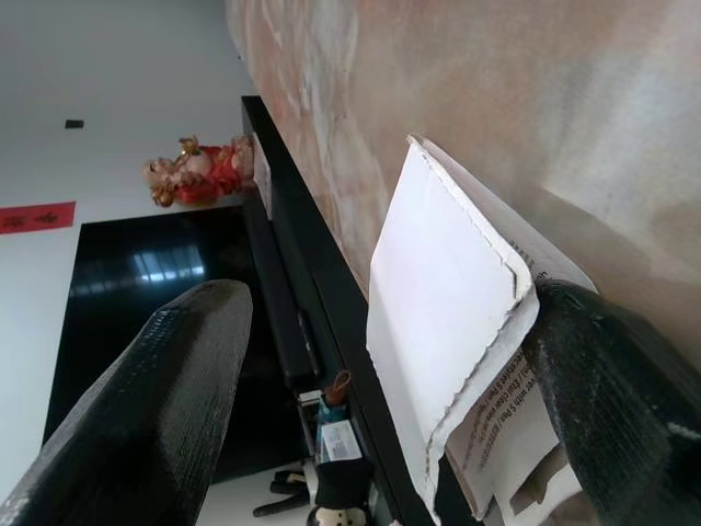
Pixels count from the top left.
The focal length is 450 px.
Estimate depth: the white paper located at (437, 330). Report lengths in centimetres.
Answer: In camera coordinates, the white paper located at (437, 330) has a depth of 11.6 cm.
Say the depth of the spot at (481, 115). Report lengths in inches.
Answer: The distance between the lens and the spot at (481, 115) is 4.9 in.
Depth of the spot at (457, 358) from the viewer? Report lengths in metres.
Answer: Measured from the camera, the spot at (457, 358) is 0.102 m away.
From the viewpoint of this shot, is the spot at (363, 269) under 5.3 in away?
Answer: No.
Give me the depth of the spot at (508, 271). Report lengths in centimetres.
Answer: The spot at (508, 271) has a depth from the camera of 9.1 cm.
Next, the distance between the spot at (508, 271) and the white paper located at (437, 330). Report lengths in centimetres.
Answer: The segment joining the spot at (508, 271) and the white paper located at (437, 330) has a length of 3.1 cm.
